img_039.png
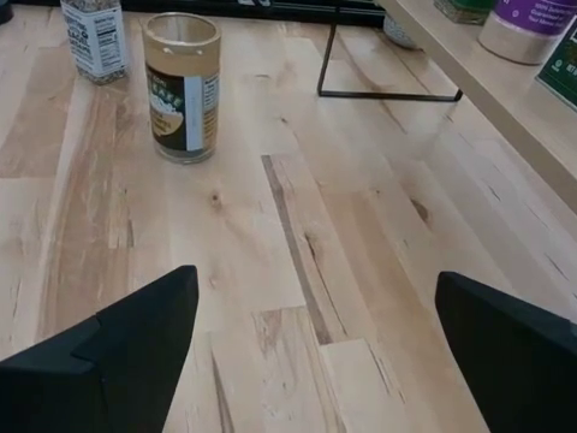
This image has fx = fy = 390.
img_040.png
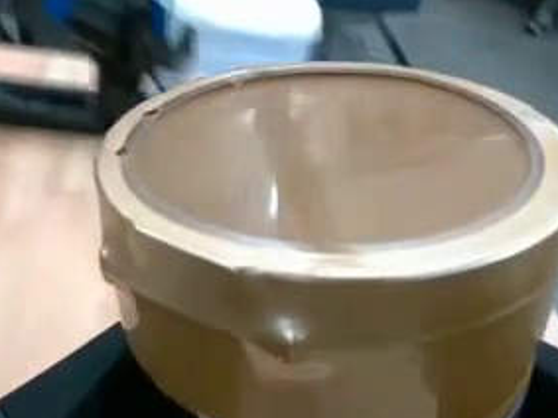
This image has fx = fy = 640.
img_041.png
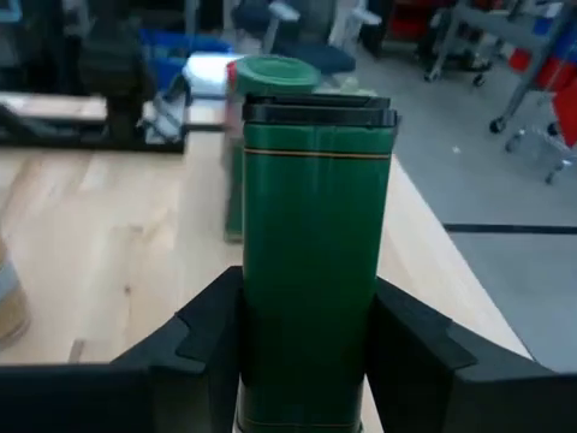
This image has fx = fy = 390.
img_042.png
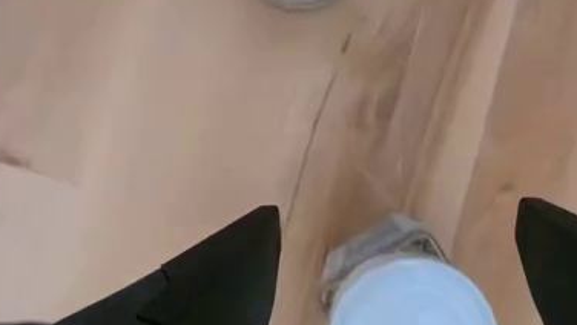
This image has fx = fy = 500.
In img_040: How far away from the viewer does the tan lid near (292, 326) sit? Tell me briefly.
It's 61 millimeters away.

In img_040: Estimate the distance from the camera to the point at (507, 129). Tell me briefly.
87 millimeters.

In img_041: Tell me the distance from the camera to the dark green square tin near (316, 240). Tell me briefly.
I'd estimate 81 millimeters.

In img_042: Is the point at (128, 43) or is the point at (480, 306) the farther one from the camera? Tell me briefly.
The point at (128, 43) is further.

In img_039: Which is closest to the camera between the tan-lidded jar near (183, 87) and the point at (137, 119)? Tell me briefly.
The tan-lidded jar near (183, 87) is closer to the camera.

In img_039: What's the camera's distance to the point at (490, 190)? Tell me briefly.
The camera is 409 millimeters from the point at (490, 190).

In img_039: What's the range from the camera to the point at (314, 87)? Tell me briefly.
It's about 491 millimeters away.

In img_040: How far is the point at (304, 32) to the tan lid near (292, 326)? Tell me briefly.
It's about 1728 millimeters.

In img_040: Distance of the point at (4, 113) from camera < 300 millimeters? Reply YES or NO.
NO.

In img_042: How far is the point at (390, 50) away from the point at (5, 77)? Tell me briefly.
It's about 188 millimeters.

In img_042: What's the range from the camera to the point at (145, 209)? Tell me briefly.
The depth is 249 millimeters.

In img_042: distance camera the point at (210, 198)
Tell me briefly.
It's roughly 246 millimeters from the lens.

